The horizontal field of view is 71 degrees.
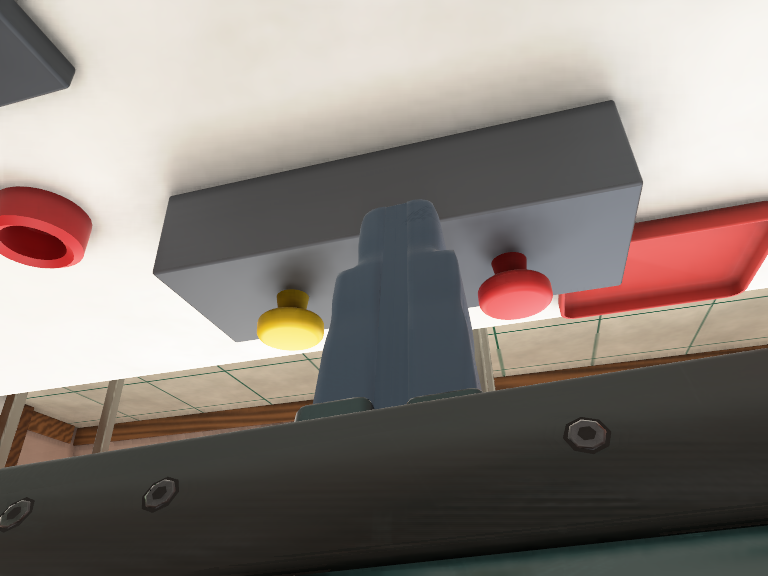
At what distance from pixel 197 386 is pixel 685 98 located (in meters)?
2.596

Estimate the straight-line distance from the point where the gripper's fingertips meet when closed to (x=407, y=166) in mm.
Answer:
126

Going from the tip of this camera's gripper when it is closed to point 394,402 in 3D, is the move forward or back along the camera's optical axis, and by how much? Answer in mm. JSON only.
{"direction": "back", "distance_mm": 65}

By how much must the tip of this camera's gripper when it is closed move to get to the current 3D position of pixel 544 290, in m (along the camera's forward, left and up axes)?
(0.104, -0.070, -0.016)

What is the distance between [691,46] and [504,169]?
9.3 cm

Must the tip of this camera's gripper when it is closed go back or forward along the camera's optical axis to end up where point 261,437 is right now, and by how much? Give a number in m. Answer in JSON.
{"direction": "back", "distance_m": 0.083}

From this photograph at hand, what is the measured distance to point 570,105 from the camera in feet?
0.851

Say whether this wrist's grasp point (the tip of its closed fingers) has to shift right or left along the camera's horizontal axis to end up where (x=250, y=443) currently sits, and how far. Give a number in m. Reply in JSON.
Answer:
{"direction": "left", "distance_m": 0.023}

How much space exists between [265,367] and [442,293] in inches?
93.68

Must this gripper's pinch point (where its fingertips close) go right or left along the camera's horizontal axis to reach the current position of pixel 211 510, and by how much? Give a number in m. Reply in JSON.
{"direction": "left", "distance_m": 0.026}

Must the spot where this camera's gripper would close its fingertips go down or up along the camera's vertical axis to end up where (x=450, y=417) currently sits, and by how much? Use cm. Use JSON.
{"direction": "down", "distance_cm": 3.0}

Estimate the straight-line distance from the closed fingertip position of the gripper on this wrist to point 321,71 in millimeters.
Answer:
124

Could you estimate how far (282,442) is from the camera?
0.068 m

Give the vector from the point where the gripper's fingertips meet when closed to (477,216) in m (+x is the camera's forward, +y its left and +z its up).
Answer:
(0.094, -0.037, 0.018)

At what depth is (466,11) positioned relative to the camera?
217mm

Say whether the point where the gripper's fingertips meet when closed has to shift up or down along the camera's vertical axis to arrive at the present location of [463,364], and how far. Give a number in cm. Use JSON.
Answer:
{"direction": "down", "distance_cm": 2.8}

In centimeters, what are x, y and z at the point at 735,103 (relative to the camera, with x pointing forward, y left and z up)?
(26.1, -17.0, 8.9)

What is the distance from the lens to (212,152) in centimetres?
27.9

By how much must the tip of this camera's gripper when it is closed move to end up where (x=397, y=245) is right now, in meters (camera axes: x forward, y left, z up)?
(-0.024, 0.003, -0.005)

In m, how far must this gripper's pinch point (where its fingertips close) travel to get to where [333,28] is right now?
0.118
